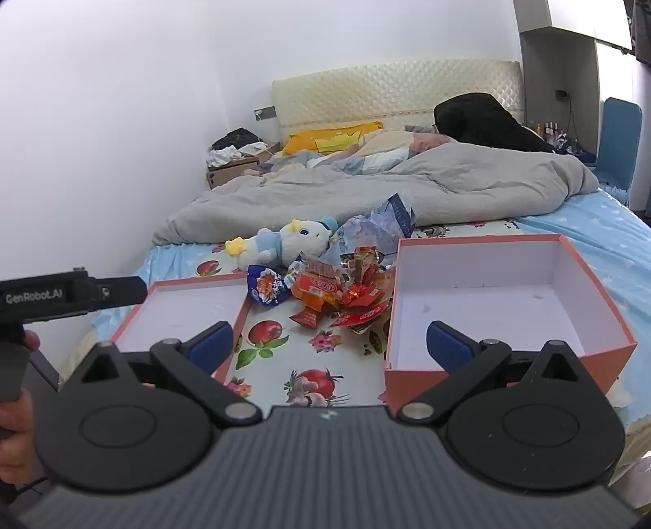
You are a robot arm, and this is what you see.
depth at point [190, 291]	708 mm
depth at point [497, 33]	1455 mm
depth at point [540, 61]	1416 mm
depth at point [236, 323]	548 mm
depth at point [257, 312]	611 mm
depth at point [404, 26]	1603 mm
